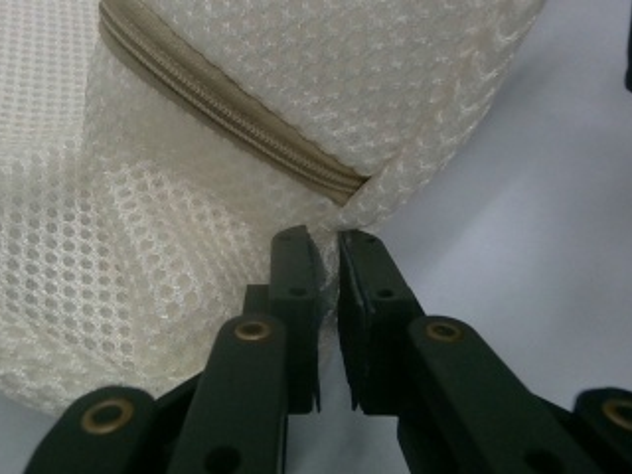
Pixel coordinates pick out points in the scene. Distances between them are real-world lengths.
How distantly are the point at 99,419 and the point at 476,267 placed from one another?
0.131 meters

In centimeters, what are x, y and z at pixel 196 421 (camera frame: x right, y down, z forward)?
(-1.5, 2.4, 5.4)

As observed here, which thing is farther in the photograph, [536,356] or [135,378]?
[536,356]

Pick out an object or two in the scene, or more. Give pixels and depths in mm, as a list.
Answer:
- tan zipper (239,103): 105 mm

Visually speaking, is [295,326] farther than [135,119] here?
No

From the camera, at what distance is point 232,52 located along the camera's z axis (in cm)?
9.8

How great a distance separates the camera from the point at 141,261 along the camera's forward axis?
0.114 meters

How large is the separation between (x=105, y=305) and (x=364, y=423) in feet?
0.252

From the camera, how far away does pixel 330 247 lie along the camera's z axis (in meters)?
0.124

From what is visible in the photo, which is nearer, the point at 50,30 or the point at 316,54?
the point at 316,54

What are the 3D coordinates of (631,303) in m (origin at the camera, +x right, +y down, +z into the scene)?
(0.111, 0.023, 0.160)

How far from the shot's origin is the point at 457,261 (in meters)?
0.154

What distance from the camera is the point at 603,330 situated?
151 mm

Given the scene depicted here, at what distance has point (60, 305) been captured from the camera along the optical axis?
104 millimetres

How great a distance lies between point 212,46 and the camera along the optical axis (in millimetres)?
99

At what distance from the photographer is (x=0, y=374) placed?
0.085 metres

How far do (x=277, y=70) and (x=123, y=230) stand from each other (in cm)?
6.3

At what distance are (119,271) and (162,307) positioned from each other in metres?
0.019
